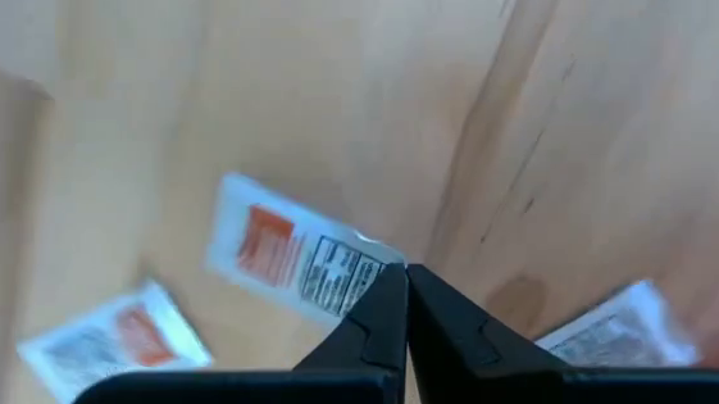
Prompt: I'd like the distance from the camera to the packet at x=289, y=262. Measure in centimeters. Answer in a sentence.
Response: The camera is separated from the packet at x=289, y=262 by 13.9 cm.

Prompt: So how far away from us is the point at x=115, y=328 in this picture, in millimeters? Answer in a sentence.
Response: The point at x=115, y=328 appears at a camera distance of 153 mm.

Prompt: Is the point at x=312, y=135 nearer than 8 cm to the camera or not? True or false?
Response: False

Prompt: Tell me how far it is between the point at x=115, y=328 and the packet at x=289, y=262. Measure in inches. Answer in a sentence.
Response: A straight line from the point at x=115, y=328 to the packet at x=289, y=262 would be 2.9 in long.

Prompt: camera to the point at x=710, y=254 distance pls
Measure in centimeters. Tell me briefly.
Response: The point at x=710, y=254 is at a depth of 11.9 cm.

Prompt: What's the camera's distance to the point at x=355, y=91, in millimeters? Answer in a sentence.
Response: Measured from the camera, the point at x=355, y=91 is 126 mm away.

